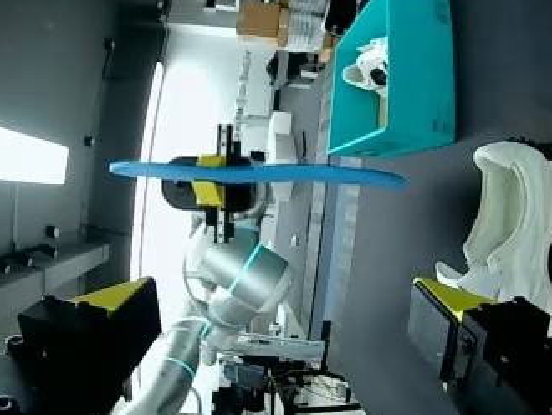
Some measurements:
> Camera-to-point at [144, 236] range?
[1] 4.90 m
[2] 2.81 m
[1] 4.90 m
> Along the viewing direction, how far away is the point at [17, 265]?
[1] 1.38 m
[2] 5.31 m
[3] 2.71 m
[3] 2.71 m
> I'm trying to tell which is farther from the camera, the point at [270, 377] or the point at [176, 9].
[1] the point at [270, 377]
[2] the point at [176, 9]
[2] the point at [176, 9]
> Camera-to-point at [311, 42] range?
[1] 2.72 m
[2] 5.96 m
[1] 2.72 m
